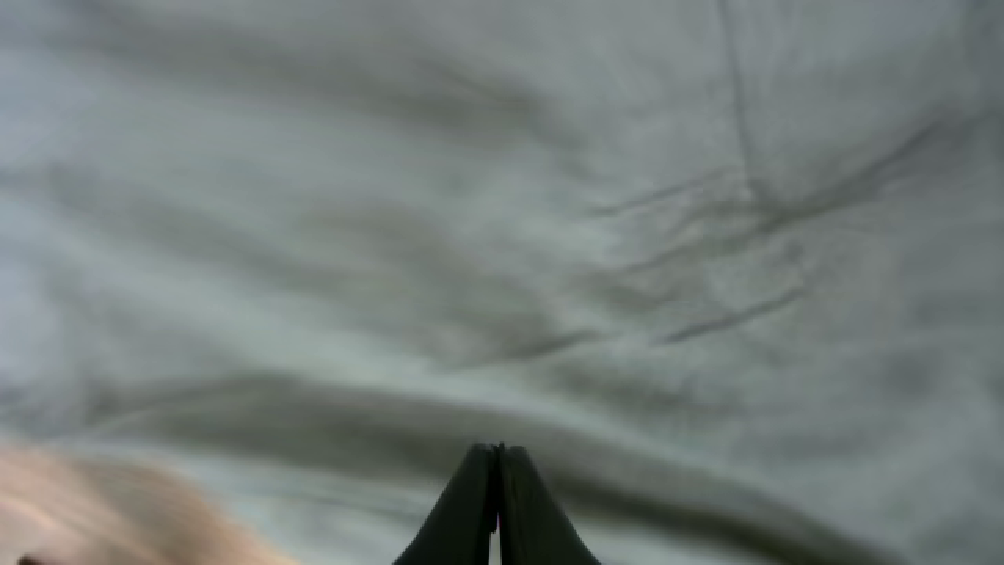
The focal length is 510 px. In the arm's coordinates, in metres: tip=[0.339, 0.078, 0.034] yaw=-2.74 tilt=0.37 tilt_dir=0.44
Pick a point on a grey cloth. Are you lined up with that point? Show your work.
Grey cloth: at (593, 229)
Where the gripper would land: (567, 333)
Offset right in the image ~ 0.005 m
Offset up in the image ~ 0.030 m
Image right, in the arm's axes = (cos(yaw), sin(yaw)) = (cos(-2.74), sin(-2.74)) = (-0.920, -0.391)
Image up, in the arm's axes = (-sin(yaw), cos(yaw)) = (0.391, -0.920)
Move = offset right * image right + offset up * image up = 0.005 * (-0.920, -0.391) + 0.030 * (0.391, -0.920) = (0.007, -0.030) m
Goal = tip + move = (0.339, 0.078) + (0.007, -0.030) = (0.346, 0.048) m
Length of the move = sqrt(0.007**2 + (-0.030)**2) = 0.031 m
Lined up (within 0.02 m)? 0.031 >= 0.02, so no
